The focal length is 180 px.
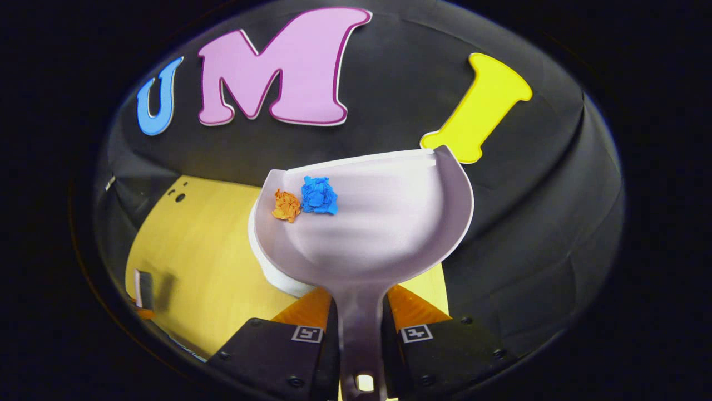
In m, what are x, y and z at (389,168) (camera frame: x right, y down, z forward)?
(0.034, -0.044, 0.184)

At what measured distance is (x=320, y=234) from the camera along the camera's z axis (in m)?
0.176

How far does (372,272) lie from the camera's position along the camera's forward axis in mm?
141

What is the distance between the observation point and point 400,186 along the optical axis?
178 millimetres

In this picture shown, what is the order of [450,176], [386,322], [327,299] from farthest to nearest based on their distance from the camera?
[450,176]
[327,299]
[386,322]

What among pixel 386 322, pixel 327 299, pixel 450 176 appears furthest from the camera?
pixel 450 176

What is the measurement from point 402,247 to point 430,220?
39 millimetres

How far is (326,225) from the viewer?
7.13 inches

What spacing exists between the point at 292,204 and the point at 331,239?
6.5cm

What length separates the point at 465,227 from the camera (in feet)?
0.399

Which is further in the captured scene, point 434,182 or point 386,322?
point 434,182

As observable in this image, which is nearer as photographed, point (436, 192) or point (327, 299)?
point (327, 299)

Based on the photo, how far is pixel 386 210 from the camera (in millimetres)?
174

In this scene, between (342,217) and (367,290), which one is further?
(342,217)

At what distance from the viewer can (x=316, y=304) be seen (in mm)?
98

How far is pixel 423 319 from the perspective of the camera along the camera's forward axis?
0.244 ft

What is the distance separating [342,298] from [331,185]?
0.434 ft

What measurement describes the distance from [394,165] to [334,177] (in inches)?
2.68

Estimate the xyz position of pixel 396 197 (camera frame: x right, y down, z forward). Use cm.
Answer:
(4.0, -0.8, 17.5)

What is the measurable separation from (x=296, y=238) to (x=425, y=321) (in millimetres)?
148

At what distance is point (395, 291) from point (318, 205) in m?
0.121

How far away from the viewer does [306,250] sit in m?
0.167

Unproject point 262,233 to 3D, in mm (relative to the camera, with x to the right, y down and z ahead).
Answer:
(-90, 30, 149)
